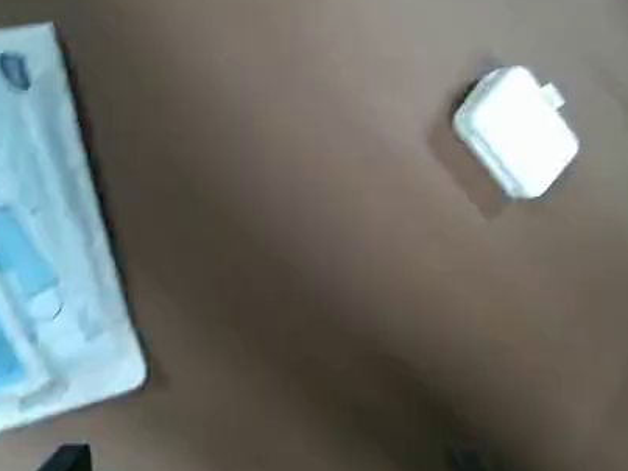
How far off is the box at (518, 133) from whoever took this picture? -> 0.541 m
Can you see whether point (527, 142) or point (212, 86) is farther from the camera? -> point (527, 142)
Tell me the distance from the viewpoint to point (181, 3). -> 0.445 m
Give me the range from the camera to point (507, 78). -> 0.535 m
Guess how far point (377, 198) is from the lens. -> 0.519 m
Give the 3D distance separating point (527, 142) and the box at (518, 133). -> 0.013 m
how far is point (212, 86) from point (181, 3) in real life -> 0.062 m
